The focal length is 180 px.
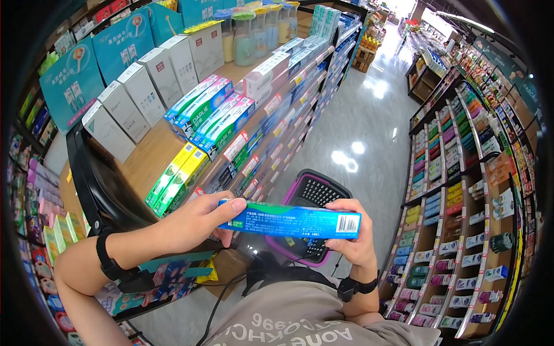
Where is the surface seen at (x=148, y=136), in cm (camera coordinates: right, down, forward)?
(-40.9, -11.0, 44.4)

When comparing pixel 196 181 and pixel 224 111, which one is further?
pixel 224 111

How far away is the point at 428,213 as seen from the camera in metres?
1.212

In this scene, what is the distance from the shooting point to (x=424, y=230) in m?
1.188

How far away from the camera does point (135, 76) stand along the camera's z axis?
0.292m

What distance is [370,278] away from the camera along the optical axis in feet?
0.921

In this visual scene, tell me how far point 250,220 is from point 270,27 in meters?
0.770

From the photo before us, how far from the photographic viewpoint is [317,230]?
8.87 inches

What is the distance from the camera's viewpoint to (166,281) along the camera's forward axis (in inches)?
17.72

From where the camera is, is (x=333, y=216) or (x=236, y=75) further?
(x=236, y=75)

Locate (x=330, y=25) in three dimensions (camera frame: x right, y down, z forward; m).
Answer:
(0.266, -0.742, 0.643)

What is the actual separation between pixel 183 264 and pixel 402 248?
180.9 centimetres

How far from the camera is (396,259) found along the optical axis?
4.345ft

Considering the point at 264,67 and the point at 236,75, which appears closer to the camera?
the point at 264,67

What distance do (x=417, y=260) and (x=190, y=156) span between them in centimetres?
171.4

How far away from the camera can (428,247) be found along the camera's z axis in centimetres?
120.4

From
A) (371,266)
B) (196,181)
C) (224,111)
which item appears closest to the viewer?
(371,266)

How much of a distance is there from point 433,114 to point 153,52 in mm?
2867

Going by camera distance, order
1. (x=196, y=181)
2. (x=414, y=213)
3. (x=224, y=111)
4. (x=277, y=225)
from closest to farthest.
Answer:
(x=277, y=225) < (x=196, y=181) < (x=224, y=111) < (x=414, y=213)

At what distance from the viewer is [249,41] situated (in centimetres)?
52.1

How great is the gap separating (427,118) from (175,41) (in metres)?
2.887

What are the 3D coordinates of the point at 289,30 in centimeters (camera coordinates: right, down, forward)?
(5.7, -71.6, 69.0)

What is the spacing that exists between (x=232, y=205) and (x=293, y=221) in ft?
0.266
